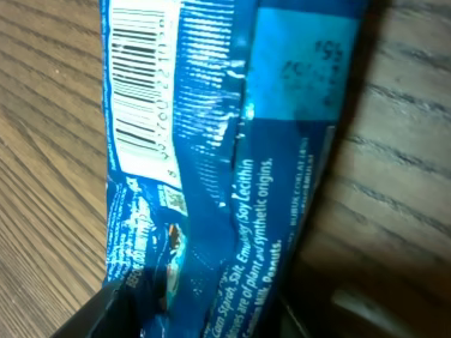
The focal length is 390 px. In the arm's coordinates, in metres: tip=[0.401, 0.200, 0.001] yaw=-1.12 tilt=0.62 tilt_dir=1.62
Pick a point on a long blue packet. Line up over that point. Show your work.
Long blue packet: pixel (230, 17)
Spot straight below the gripper: (196, 301)
Error right in the picture ≈ 0.016 m
Error up in the picture ≈ 0.062 m
Picture right, in the arm's axes = (cos(yaw), sin(yaw)) = (cos(-1.12), sin(-1.12)) = (0.436, -0.900)
Picture up, in the arm's axes = (-sin(yaw), cos(yaw)) = (0.900, 0.436)
Move = error right · picture right + error up · picture up = 0.016 · (0.436, -0.900) + 0.062 · (0.900, 0.436) = (0.063, 0.013) m
New position = tip + move = (0.401, 0.200) + (0.063, 0.013) = (0.464, 0.213) m
Length of the move = √(0.063² + 0.013²) = 0.064 m
Lined up before moving (within 0.02 m)? 0.064 ≥ 0.02, so no
